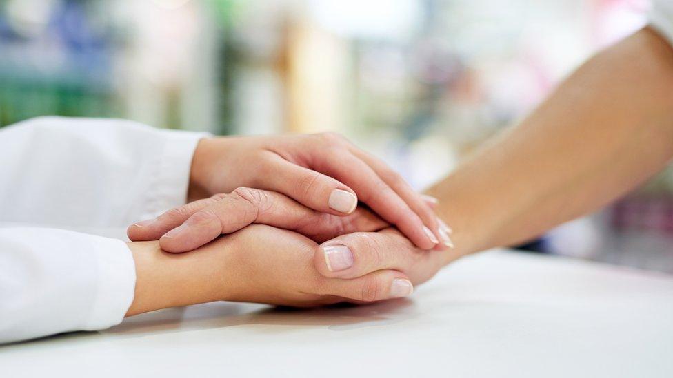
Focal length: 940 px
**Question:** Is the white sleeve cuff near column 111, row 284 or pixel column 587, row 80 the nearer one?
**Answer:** the white sleeve cuff near column 111, row 284

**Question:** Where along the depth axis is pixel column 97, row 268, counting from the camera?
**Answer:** 57.2cm

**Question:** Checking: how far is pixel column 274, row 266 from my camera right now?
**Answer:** 64.3cm

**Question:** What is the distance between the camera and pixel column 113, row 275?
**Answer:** 57.9cm

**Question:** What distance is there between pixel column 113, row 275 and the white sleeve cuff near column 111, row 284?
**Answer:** 0.5cm

